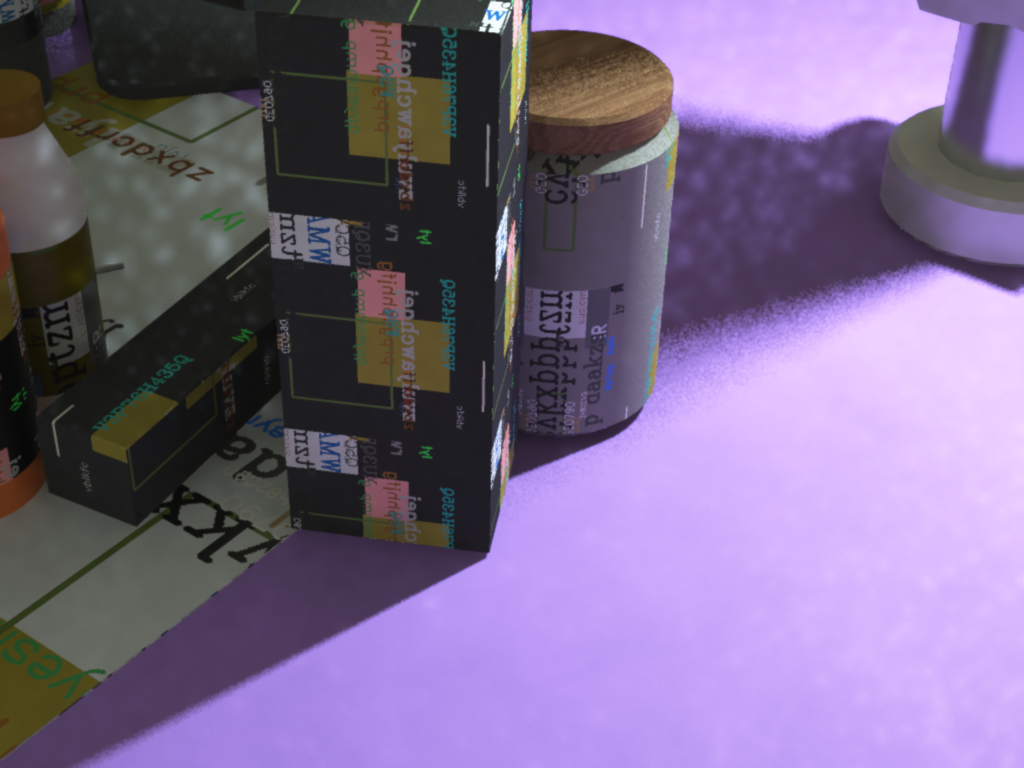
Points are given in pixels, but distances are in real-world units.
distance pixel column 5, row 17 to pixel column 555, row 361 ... 39 cm
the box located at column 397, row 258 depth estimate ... 55 cm
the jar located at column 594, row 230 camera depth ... 62 cm
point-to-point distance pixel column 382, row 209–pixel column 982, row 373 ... 31 cm
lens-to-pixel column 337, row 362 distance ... 58 cm
